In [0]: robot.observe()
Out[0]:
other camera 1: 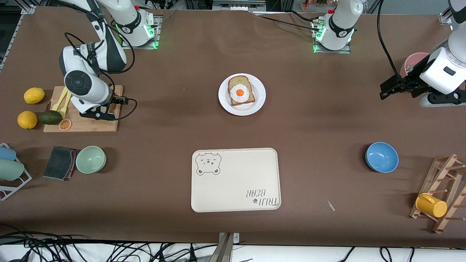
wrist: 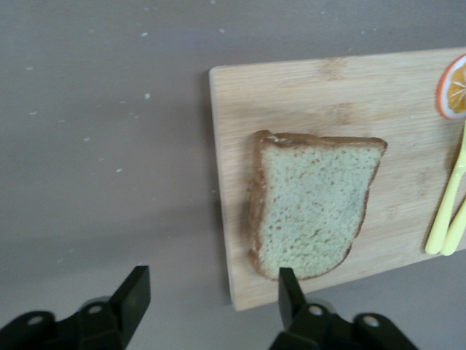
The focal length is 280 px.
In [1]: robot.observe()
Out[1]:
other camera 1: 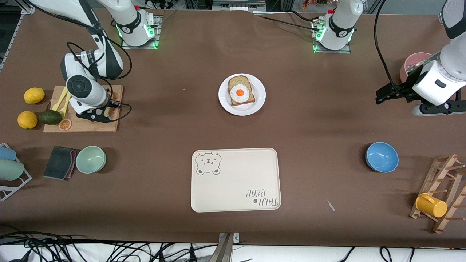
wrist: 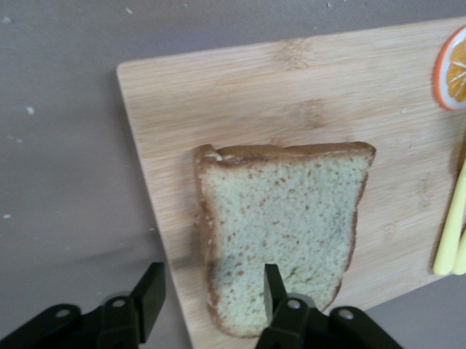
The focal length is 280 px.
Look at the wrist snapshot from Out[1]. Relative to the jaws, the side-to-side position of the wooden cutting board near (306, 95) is 55 mm to the right.
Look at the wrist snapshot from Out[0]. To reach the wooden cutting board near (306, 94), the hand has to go right.
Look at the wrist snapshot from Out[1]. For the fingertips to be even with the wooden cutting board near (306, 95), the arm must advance 23 mm.
